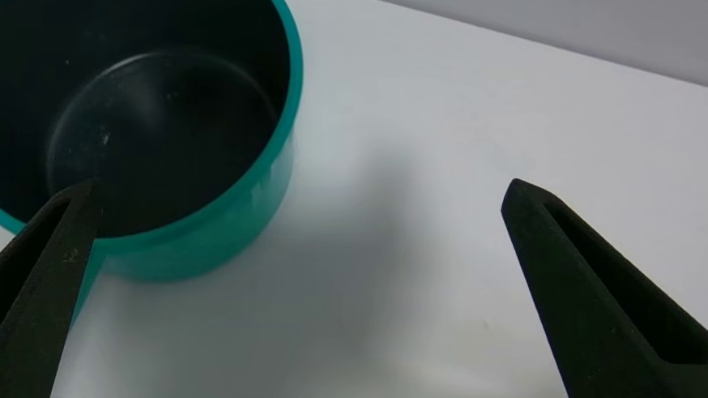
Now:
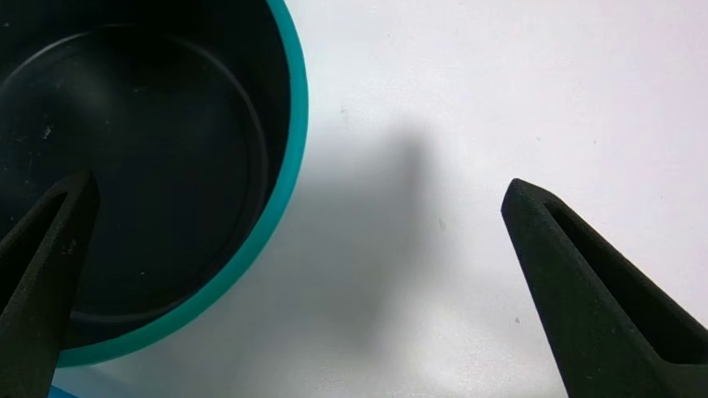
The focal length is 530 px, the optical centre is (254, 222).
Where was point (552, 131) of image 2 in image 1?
hidden
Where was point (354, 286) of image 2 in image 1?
[407, 386]
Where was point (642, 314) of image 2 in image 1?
on the gripper
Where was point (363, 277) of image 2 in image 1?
[415, 377]
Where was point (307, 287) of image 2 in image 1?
[363, 387]
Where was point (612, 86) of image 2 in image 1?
[636, 189]
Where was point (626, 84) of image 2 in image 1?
[649, 187]
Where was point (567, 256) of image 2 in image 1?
on the gripper
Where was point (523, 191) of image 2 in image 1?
on the gripper
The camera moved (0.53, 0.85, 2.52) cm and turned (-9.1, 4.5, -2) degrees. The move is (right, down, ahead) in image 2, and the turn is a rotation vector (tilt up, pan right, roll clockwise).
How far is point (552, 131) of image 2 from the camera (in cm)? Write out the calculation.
In image 1: hidden, so can't triangulate
Depth ≈ 20.1 cm
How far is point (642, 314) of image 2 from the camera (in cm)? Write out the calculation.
In image 1: it moves with the camera, so can't triangulate
Depth ≈ 9.0 cm
